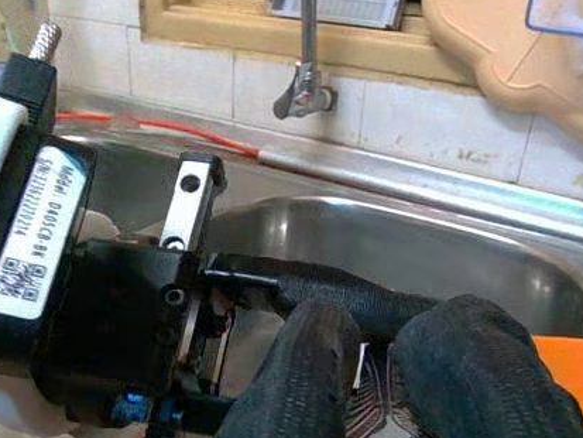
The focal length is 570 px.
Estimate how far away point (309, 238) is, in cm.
59.3
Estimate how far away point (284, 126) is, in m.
0.707
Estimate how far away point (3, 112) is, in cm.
10.1
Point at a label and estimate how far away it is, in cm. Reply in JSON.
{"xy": [31, 232], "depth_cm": 10.3}
